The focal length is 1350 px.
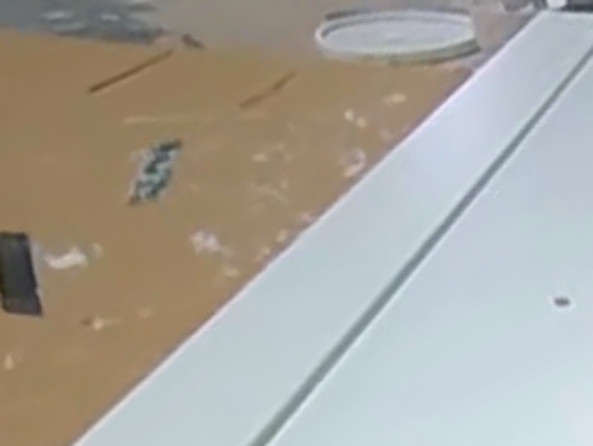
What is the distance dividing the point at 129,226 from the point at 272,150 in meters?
0.121

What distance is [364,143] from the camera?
750mm

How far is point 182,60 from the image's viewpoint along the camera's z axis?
0.948m

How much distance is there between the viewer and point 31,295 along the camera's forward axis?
1.882ft

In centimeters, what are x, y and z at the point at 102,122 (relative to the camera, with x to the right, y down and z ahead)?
(-11.5, -6.0, 80.6)

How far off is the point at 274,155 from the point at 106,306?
0.199 meters

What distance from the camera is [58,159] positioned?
2.476ft

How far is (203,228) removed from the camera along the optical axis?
2.084 ft

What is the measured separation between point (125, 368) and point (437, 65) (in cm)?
45.2

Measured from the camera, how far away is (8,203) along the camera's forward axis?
683 millimetres

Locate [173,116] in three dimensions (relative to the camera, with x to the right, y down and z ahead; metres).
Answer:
(-0.073, -0.064, 0.806)

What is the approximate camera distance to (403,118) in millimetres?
805

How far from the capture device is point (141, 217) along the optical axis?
658 millimetres

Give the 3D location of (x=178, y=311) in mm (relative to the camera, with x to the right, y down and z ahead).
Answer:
(-49, 37, 560)

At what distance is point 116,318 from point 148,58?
43.9 centimetres

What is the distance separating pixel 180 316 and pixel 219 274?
0.041m

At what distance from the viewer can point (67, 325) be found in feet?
1.792

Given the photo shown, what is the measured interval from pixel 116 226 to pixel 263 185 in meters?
0.083
